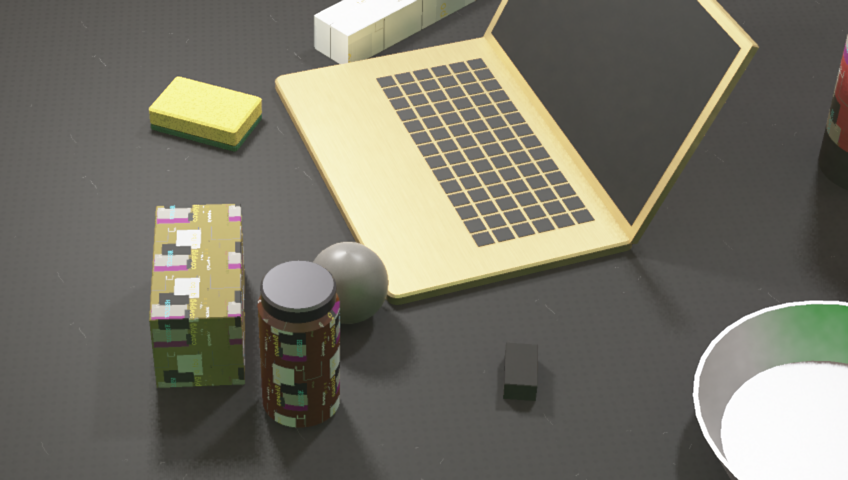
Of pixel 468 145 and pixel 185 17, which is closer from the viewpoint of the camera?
pixel 468 145

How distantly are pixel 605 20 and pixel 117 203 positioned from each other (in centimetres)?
47.0

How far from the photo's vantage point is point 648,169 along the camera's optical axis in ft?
4.593

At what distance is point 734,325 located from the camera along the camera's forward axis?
1.284 m

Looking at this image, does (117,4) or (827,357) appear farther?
(117,4)

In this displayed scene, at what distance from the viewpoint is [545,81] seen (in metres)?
1.543

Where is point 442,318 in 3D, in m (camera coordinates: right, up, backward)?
(0.015, -0.065, -1.346)

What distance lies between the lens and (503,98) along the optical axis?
156.1 cm

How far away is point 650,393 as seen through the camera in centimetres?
128.8

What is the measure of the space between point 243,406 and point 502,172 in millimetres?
354

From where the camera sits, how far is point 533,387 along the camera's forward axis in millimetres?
1267

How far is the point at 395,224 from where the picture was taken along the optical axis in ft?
4.646

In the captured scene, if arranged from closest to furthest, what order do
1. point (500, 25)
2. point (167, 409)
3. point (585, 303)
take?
1. point (167, 409)
2. point (585, 303)
3. point (500, 25)

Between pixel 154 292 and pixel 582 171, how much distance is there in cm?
43.2

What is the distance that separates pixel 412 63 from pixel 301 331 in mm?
496

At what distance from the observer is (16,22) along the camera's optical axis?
1657mm

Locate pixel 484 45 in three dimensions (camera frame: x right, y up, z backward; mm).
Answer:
(61, 195, -1630)
